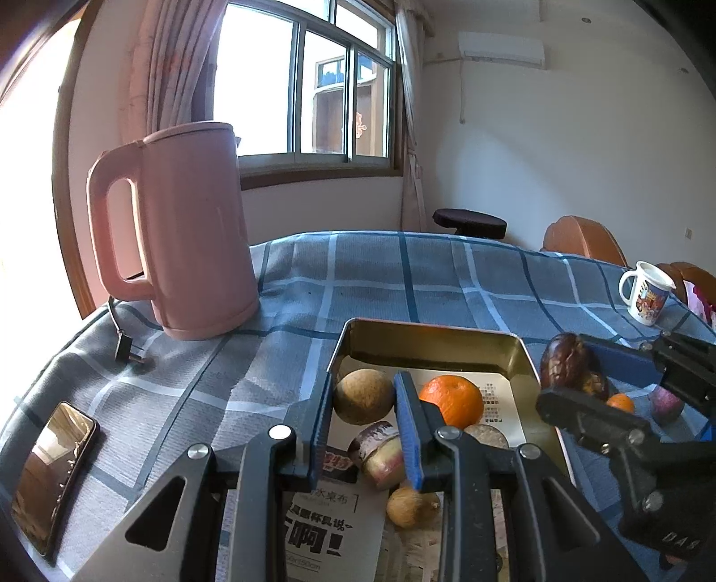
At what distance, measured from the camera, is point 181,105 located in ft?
1.766

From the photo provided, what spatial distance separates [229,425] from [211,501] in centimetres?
13.6

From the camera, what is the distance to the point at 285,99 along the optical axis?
1.100m

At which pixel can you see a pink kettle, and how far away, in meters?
(179, 233), 0.221 meters

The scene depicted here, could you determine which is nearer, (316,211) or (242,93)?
(242,93)

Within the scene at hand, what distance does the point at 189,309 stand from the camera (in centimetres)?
25.3

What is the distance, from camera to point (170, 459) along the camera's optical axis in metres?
0.134

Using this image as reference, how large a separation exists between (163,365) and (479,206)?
263.5cm

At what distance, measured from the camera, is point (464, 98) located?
1.838 m

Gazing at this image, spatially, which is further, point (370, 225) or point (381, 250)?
point (370, 225)

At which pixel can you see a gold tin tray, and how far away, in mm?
[430,343], 227 mm

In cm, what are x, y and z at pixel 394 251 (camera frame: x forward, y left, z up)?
(39.1, -4.8, 8.3)

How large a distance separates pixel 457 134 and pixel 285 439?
2741 millimetres

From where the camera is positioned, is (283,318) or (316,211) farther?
(316,211)

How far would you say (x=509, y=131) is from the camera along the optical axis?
178.8 centimetres

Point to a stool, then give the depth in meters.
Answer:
[470,222], 1.893 meters

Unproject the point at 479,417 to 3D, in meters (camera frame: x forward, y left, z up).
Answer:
(0.164, -0.081, -0.073)

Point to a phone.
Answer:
[52, 475]

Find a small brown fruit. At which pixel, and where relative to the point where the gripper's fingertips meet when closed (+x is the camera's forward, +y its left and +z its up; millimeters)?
[410,506], offset (-20, -25, -64)

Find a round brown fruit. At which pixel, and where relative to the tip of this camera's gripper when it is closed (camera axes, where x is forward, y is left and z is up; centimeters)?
(364, 396), offset (-2.3, -0.2, -0.1)

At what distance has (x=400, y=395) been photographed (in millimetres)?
103

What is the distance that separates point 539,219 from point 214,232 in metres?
2.591

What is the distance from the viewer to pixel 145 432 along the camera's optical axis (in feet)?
0.485
